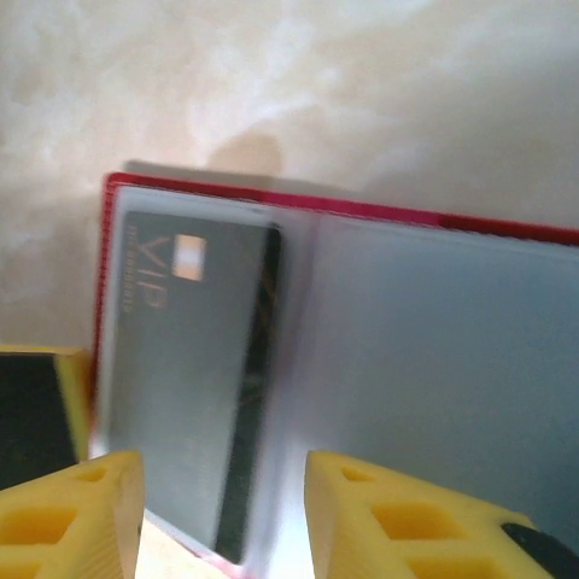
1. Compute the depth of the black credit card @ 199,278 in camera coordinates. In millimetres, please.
122
